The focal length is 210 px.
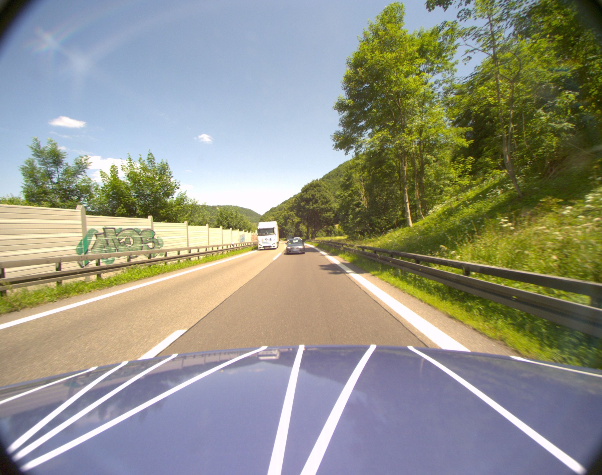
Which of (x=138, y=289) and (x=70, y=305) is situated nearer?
(x=70, y=305)

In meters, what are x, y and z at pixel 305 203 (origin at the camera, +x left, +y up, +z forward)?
(-0.93, 8.81, 50.62)

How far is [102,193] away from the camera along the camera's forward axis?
14984 mm

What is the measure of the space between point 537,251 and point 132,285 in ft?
40.3

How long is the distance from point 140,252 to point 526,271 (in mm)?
15468

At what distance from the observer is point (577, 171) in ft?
25.2

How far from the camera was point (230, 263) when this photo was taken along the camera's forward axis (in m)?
15.0

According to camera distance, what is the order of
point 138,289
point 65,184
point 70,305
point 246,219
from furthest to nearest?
point 246,219, point 65,184, point 138,289, point 70,305

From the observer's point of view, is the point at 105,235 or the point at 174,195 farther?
the point at 174,195

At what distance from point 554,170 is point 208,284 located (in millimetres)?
15200

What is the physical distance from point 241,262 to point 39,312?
33.1 ft

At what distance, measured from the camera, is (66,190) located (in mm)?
11058

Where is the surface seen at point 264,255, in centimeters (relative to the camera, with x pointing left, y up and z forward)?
(384, -152, 2133)

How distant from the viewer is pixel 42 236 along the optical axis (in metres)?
7.35

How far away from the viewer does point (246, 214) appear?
4084cm

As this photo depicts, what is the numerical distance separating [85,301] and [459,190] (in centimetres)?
2977

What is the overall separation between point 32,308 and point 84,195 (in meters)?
9.50

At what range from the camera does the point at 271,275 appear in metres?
9.26

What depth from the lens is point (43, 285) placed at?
6.09m

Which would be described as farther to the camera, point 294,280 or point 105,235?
point 105,235

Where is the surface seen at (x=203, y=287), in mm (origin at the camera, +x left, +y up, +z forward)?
(3503, -1709, 7530)

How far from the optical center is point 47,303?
18.9 ft

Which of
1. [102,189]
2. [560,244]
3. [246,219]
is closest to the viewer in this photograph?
[560,244]
